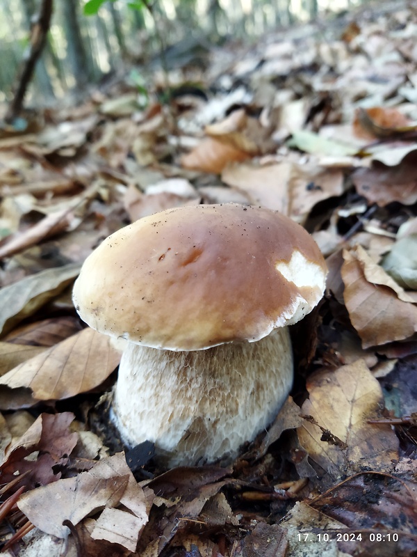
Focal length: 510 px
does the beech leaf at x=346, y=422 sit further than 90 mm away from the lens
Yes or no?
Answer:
Yes.
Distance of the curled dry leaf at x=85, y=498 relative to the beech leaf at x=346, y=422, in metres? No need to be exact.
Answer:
0.11
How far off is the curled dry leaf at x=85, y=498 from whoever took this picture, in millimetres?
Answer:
198
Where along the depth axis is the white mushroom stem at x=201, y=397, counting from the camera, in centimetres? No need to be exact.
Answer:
21
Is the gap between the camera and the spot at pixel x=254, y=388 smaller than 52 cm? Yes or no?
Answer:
Yes.
